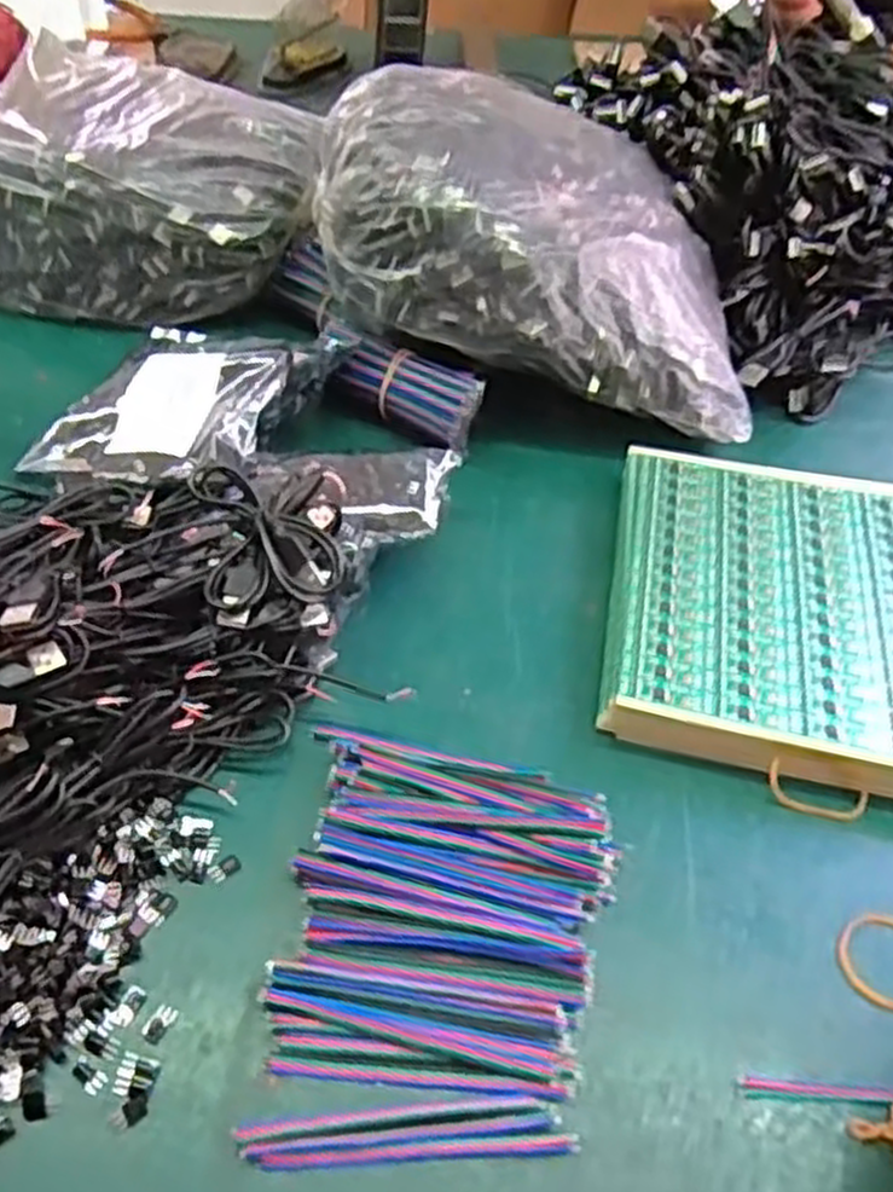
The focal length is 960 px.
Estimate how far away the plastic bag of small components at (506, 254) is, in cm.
52.5
